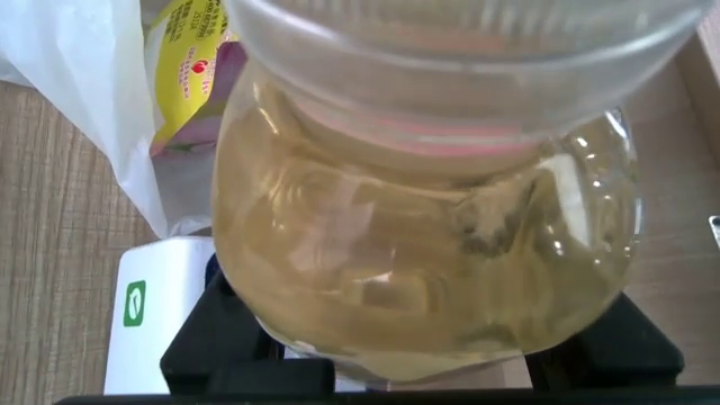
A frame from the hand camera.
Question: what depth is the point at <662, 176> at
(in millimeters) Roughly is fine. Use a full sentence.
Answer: The point at <662, 176> has a depth from the camera of 222 millimetres.

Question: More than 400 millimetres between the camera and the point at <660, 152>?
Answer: No

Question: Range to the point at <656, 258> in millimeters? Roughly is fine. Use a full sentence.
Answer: The point at <656, 258> is at a depth of 218 millimetres.

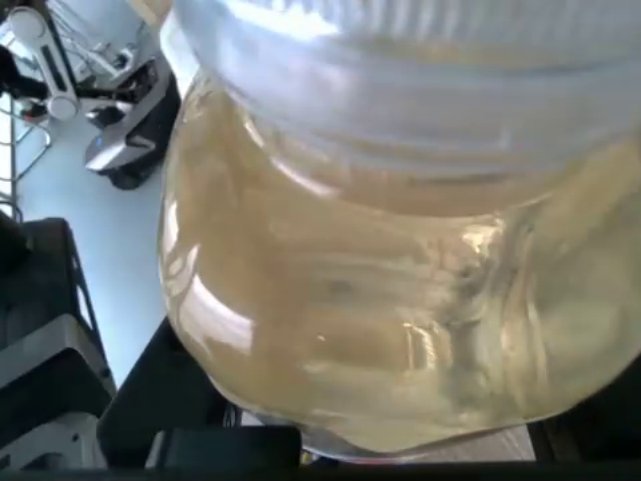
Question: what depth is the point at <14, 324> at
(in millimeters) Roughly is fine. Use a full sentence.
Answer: The point at <14, 324> has a depth from the camera of 523 millimetres.

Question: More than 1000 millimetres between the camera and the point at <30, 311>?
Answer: No

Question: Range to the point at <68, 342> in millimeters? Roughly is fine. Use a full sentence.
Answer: The point at <68, 342> is at a depth of 485 millimetres.

